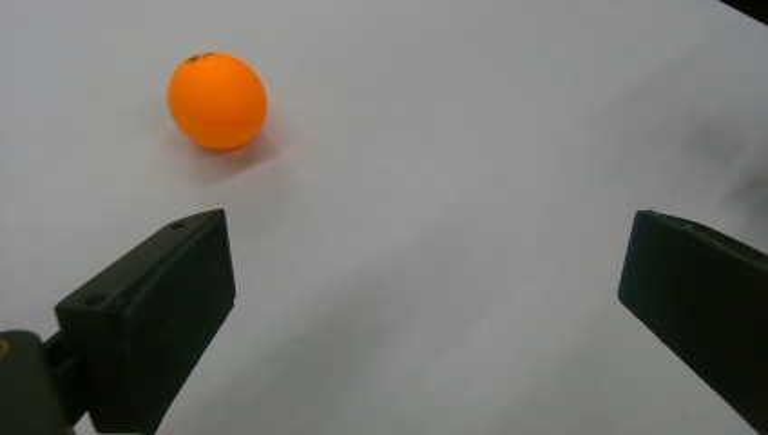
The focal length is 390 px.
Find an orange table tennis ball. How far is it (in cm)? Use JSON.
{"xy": [216, 95], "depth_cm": 15.5}
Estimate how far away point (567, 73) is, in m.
0.26
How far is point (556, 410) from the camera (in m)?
0.14
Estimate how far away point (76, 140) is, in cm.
17.3
